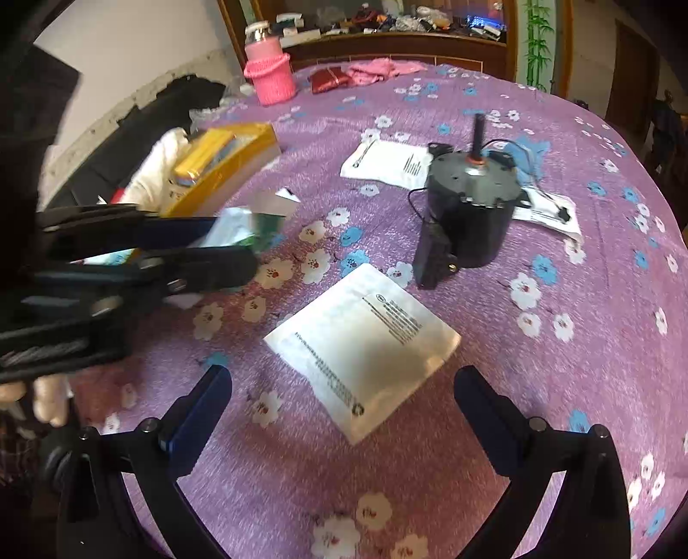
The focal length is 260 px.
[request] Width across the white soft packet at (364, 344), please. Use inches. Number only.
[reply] 2.9
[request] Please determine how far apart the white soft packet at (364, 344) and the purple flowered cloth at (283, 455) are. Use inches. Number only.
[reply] 2.9
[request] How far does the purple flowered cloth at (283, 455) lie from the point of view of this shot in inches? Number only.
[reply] 4.4
